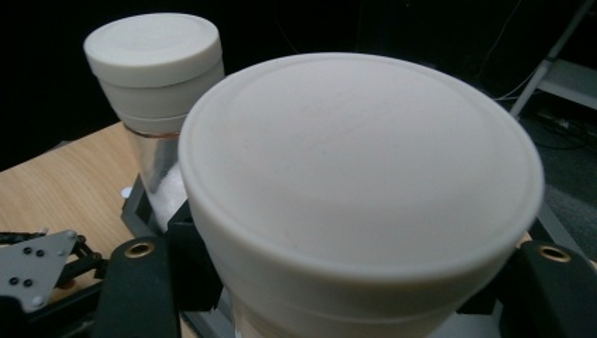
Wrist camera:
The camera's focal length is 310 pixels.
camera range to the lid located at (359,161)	6.4 centimetres
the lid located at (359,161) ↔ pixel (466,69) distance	263.1 centimetres
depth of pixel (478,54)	216.9 centimetres
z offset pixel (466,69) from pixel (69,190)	186.6 centimetres
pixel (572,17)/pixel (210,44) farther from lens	pixel (572,17)
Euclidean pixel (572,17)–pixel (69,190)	268.6 centimetres
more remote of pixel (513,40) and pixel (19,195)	pixel (513,40)
